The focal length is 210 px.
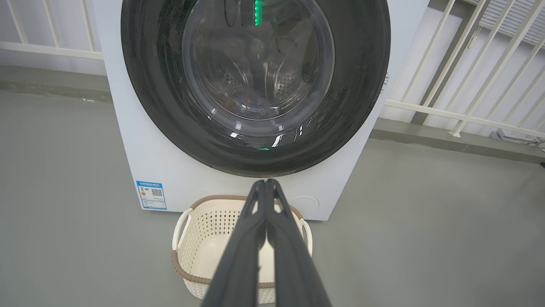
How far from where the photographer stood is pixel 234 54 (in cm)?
39.1

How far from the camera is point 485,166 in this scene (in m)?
1.23

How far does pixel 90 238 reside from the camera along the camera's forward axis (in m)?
0.49

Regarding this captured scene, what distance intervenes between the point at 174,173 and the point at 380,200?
28.84 inches

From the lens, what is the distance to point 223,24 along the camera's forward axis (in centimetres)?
36.1

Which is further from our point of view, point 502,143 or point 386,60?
point 502,143

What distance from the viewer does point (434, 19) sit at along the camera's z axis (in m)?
1.05

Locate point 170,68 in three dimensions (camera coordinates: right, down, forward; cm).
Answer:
(-18.4, -14.8, 37.2)

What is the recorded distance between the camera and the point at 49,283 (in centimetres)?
40.0

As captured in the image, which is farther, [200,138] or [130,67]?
[200,138]

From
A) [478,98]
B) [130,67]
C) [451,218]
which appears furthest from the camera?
[478,98]

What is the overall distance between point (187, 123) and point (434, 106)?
5.057 feet

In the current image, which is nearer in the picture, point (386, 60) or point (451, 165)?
point (386, 60)

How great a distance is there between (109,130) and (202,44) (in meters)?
0.77

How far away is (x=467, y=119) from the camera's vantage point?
129.1 cm

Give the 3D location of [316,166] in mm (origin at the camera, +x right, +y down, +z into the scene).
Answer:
(112, 43, 527)

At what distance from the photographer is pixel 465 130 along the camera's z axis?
4.520 feet

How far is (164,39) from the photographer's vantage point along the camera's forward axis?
34.4 cm

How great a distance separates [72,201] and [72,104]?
690mm

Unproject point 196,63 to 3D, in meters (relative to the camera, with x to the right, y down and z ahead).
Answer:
(-0.144, -0.164, 0.392)

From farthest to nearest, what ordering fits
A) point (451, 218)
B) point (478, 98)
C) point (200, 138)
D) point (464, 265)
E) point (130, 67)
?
point (478, 98), point (451, 218), point (464, 265), point (200, 138), point (130, 67)

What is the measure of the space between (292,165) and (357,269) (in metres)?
0.34

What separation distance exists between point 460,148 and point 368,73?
55.59 inches
